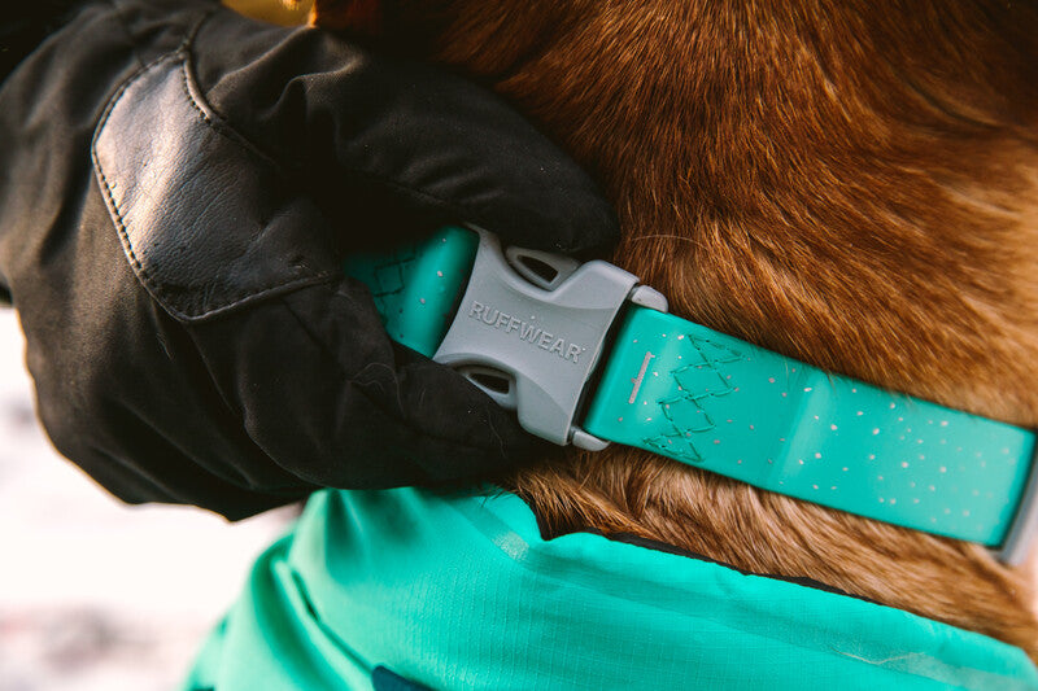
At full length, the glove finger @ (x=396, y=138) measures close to 9.1 cm.
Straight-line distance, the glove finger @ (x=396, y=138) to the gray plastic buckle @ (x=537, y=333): 4.7 cm.
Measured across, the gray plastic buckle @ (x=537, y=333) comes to 3.6 cm.
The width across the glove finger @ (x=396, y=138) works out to 3.9 cm.
